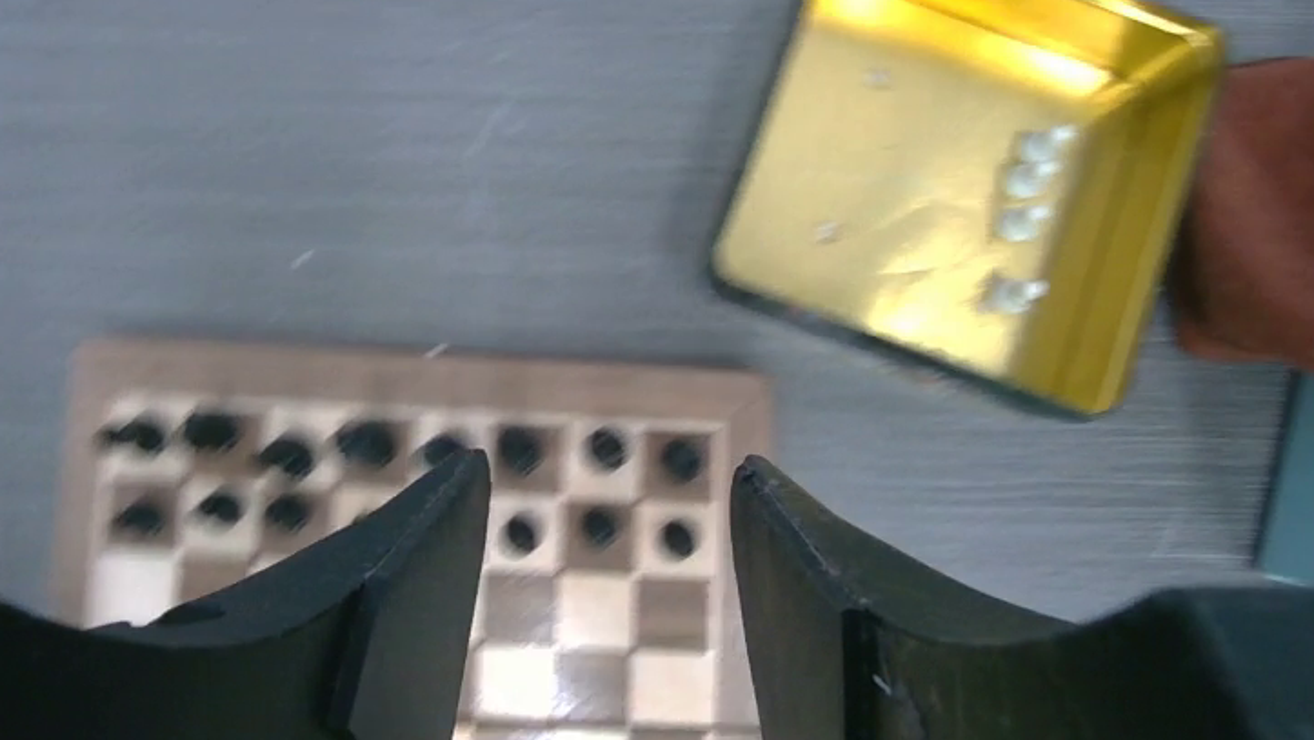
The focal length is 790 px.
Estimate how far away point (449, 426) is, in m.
0.319
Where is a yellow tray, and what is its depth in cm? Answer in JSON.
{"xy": [953, 219], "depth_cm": 35.6}
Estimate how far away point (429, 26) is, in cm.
36.1
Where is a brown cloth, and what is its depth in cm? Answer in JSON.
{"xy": [1284, 282], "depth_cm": 30.6}
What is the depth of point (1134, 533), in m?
0.349
